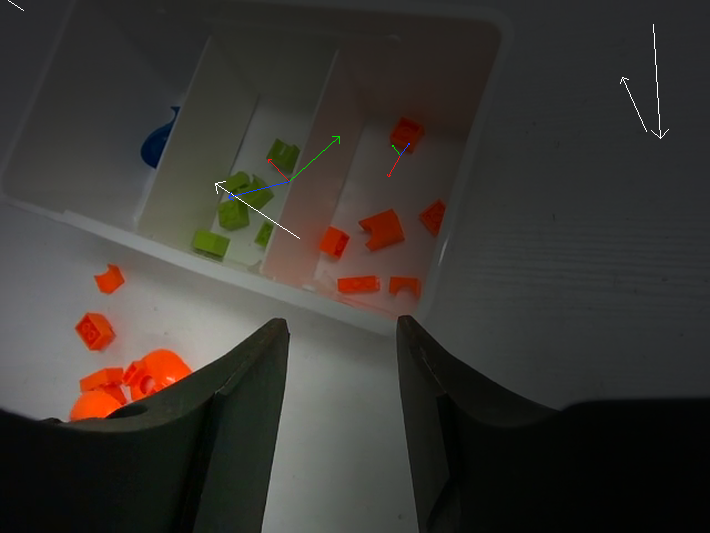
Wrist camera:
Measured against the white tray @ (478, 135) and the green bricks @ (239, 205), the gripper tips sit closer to the white tray.
